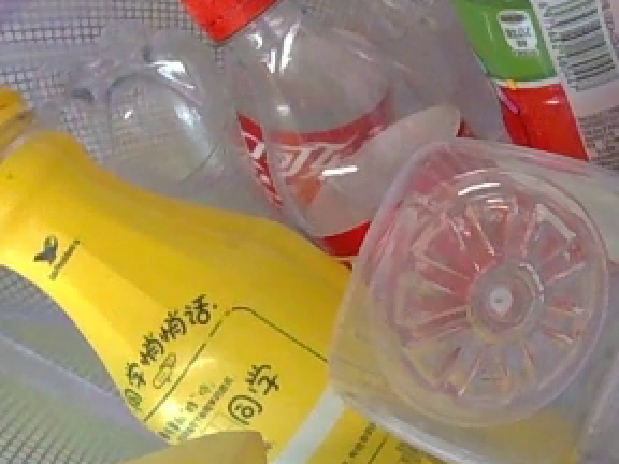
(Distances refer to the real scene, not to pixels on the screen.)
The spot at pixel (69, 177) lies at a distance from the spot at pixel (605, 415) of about 157 millimetres.
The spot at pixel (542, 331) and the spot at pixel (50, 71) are 197 millimetres apart.
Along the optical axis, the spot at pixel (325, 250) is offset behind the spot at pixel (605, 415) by 128 millimetres.
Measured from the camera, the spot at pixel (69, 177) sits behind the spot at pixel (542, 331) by 94 millimetres.
